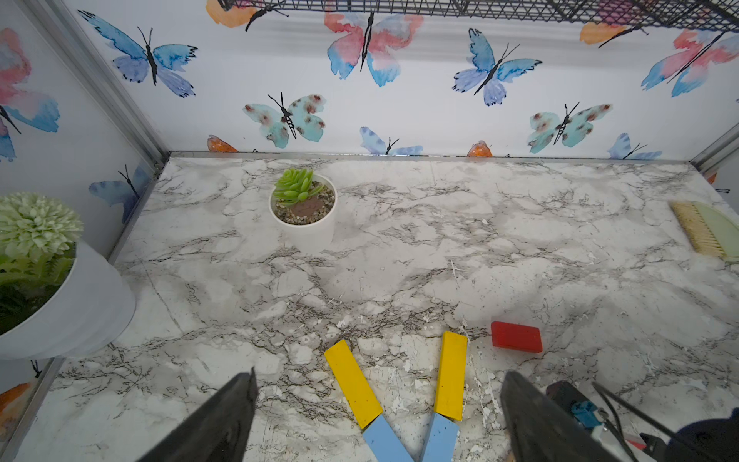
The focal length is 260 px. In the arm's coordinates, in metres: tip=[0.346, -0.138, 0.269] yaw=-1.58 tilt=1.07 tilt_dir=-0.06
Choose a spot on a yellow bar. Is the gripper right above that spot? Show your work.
Yellow bar: at (365, 406)
Spot straight below the gripper: (354, 411)
Error right in the picture ≈ 0.013 m
Error up in the picture ≈ 0.004 m
Picture right, in the arm's axes = (cos(yaw), sin(yaw)) = (cos(-1.58), sin(-1.58)) = (-0.009, -1.000)
Picture up, in the arm's axes = (-sin(yaw), cos(yaw)) = (1.000, -0.009)
Move = error right × picture right + error up × picture up = 0.013 × (-0.009, -1.000) + 0.004 × (1.000, -0.009) = (0.004, -0.013) m
New position = tip + move = (0.346, -0.138) + (0.004, -0.013) = (0.350, -0.151) m
Distance to move = √(0.004² + (-0.013)²) = 0.014 m
Lined up (within 0.02 m)? 0.014 < 0.02, so yes
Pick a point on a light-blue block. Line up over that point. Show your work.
Light-blue block: at (440, 443)
Spot straight below the gripper: (354, 411)
Error right in the picture ≈ 0.094 m
Error up in the picture ≈ -0.028 m
Picture right, in the arm's axes = (cos(yaw), sin(yaw)) = (cos(-1.58), sin(-1.58)) = (-0.009, -1.000)
Picture up, in the arm's axes = (-sin(yaw), cos(yaw)) = (1.000, -0.009)
Move = error right × picture right + error up × picture up = 0.094 × (-0.009, -1.000) + (-0.028) × (1.000, -0.009) = (-0.029, -0.094) m
New position = tip + move = (0.346, -0.138) + (-0.029, -0.094) = (0.317, -0.232) m
Distance to move = √((-0.029)² + (-0.094)²) = 0.098 m
Lined up to begin with (within 0.02 m)? 0.098 ≥ 0.02, so no
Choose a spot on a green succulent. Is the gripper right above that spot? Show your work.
Green succulent: at (293, 189)
Spot straight below the gripper: (354, 411)
Error right in the picture ≈ -0.089 m
Error up in the picture ≈ 0.219 m
Picture right, in the arm's axes = (cos(yaw), sin(yaw)) = (cos(-1.58), sin(-1.58)) = (-0.009, -1.000)
Picture up, in the arm's axes = (-sin(yaw), cos(yaw)) = (1.000, -0.009)
Move = error right × picture right + error up × picture up = -0.089 × (-0.009, -1.000) + 0.219 × (1.000, -0.009) = (0.220, 0.087) m
New position = tip + move = (0.346, -0.138) + (0.220, 0.087) = (0.566, -0.051) m
Distance to move = √(0.220² + 0.087²) = 0.237 m
Lined up (within 0.02 m)? 0.237 ≥ 0.02, so no
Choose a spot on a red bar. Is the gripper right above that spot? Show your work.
Red bar: at (512, 335)
Spot straight below the gripper: (354, 411)
Error right in the picture ≈ 0.208 m
Error up in the picture ≈ 0.081 m
Picture right, in the arm's axes = (cos(yaw), sin(yaw)) = (cos(-1.58), sin(-1.58)) = (-0.009, -1.000)
Picture up, in the arm's axes = (-sin(yaw), cos(yaw)) = (1.000, -0.009)
Move = error right × picture right + error up × picture up = 0.208 × (-0.009, -1.000) + 0.081 × (1.000, -0.009) = (0.079, -0.209) m
New position = tip + move = (0.346, -0.138) + (0.079, -0.209) = (0.425, -0.347) m
Distance to move = √(0.079² + (-0.209)²) = 0.223 m
Lined up (within 0.02 m)? 0.223 ≥ 0.02, so no
